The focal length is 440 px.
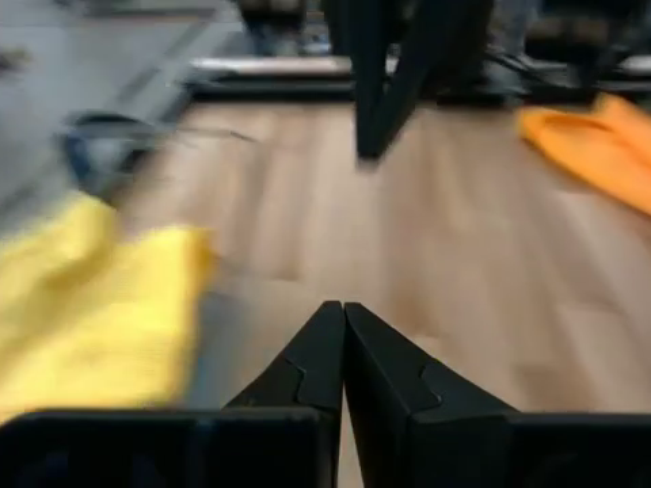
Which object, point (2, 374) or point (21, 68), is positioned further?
point (21, 68)

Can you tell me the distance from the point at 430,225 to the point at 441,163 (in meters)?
0.108

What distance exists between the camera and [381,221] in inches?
14.99

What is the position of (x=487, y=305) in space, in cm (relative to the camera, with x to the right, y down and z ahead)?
(11.1, 4.2, 30.5)

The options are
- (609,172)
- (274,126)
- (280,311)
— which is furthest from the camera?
(274,126)

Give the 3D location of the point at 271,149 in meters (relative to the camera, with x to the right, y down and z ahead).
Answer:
(-0.060, -0.104, 0.487)

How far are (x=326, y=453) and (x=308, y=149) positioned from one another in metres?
0.465

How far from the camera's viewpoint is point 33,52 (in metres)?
3.661

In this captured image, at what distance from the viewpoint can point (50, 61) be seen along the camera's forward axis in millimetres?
3471

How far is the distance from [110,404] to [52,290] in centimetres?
8.4

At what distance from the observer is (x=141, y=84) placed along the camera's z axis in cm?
304.1

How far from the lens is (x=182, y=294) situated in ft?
0.797

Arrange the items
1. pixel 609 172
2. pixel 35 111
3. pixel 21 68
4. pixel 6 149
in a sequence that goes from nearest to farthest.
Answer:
pixel 609 172
pixel 6 149
pixel 35 111
pixel 21 68

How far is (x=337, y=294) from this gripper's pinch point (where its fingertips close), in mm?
205

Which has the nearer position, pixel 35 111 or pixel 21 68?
pixel 35 111

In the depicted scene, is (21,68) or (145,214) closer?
(145,214)

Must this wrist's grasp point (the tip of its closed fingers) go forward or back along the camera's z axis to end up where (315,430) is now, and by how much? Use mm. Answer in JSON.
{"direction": "back", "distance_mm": 76}

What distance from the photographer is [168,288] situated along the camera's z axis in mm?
246

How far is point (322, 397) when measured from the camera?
0.199ft

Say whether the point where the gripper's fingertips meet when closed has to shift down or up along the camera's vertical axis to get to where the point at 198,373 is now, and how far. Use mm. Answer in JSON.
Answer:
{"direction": "down", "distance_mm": 59}

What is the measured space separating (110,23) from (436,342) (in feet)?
16.826

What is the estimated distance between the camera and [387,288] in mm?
319

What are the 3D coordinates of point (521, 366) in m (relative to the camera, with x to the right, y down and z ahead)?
(0.118, 0.074, 0.266)

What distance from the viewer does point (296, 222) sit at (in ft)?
1.249

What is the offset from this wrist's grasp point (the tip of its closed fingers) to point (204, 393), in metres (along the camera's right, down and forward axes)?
(-0.077, 0.067, 0.142)

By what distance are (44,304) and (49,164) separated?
2.351m

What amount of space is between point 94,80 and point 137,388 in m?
3.555
